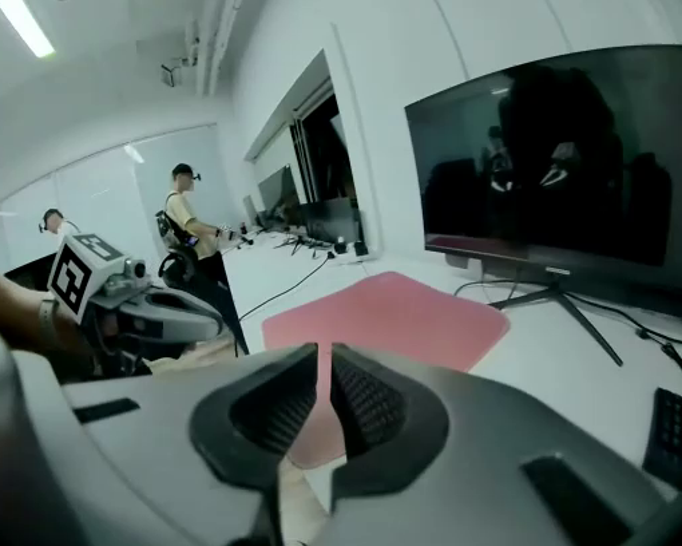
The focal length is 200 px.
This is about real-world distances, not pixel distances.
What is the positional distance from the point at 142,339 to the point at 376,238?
0.895 metres

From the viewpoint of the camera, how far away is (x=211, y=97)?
173.6 cm

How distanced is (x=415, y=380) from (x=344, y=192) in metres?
1.498

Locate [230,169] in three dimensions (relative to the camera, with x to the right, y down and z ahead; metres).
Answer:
(-1.443, -1.340, 2.195)

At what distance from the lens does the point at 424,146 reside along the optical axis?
0.395 metres

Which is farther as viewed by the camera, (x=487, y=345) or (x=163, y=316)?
(x=487, y=345)

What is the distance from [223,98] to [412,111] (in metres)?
2.970

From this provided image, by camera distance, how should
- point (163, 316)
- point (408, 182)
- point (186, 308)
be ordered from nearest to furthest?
point (163, 316)
point (186, 308)
point (408, 182)

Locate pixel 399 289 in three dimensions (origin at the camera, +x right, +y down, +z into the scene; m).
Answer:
(0.163, 0.048, 0.563)

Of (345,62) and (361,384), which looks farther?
(345,62)

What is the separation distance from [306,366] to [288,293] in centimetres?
60.6

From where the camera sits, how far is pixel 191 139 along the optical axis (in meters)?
1.801

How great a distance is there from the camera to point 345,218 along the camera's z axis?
0.924 meters

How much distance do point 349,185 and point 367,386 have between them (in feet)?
4.678

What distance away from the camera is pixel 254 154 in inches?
83.39

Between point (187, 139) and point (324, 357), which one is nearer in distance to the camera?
point (324, 357)

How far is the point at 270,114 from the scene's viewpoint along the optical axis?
1.242 m

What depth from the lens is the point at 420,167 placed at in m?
0.431

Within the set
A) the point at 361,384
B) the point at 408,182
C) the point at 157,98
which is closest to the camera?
the point at 361,384

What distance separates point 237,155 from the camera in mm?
2184

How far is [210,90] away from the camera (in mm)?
1628

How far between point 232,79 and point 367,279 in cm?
308.3

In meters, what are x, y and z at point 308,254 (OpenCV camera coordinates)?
(-0.173, -0.094, 1.050)
